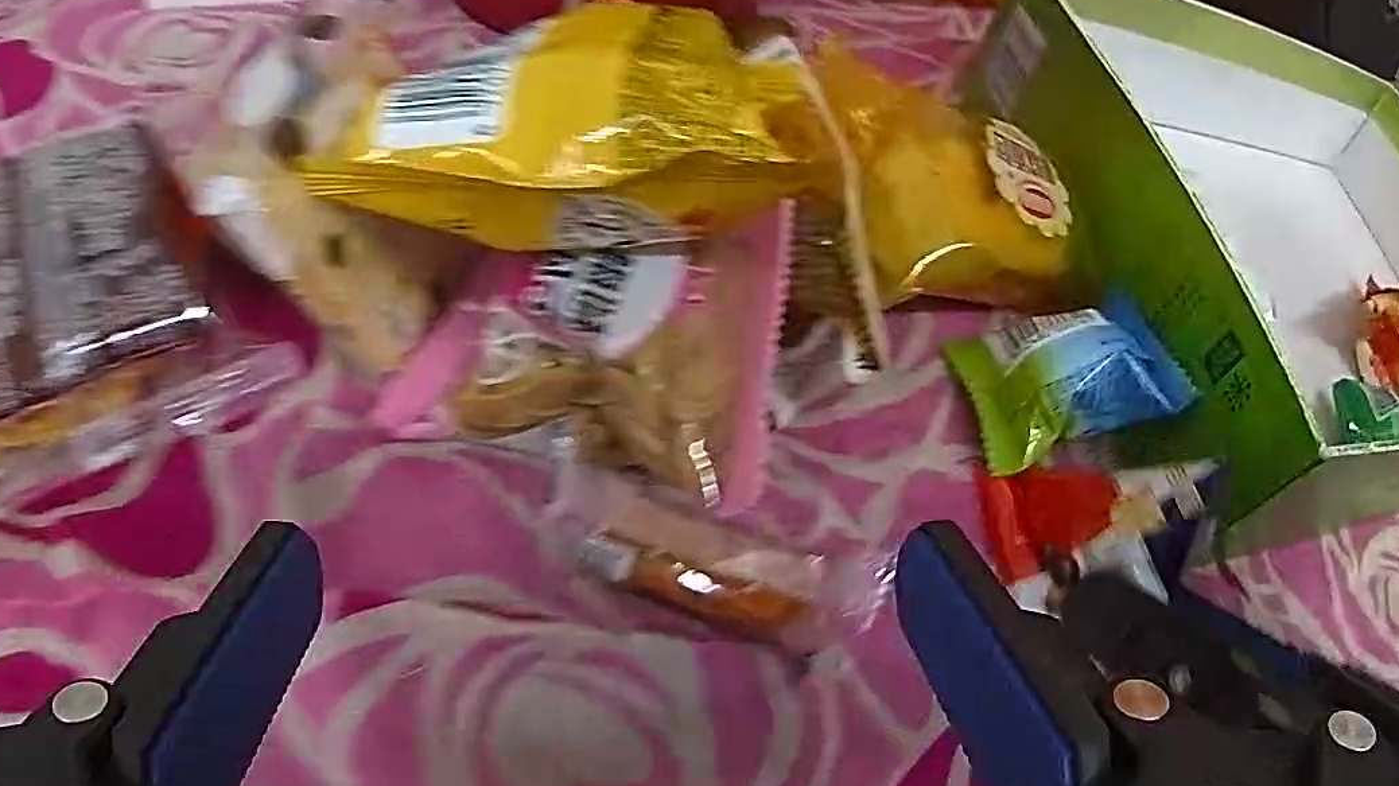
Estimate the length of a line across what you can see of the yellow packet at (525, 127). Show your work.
True size: about 8.5 cm
Edge pixels: (335, 138), (771, 114)
Size in the image = sqrt((771 - 335)^2 + (138 - 114)^2) = 437 px
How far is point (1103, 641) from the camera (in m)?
0.14
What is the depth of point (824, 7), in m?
0.35
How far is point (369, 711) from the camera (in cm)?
14.0
